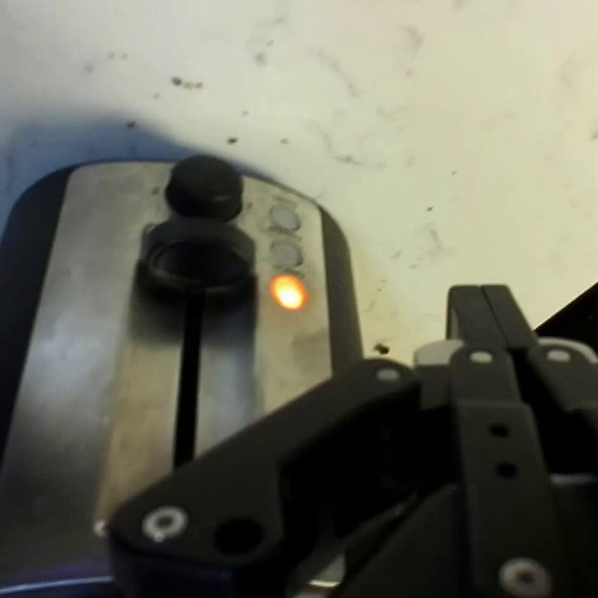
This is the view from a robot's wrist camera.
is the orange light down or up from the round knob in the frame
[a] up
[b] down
b
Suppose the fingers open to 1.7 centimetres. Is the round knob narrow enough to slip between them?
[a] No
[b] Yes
a
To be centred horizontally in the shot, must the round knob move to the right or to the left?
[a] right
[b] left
a
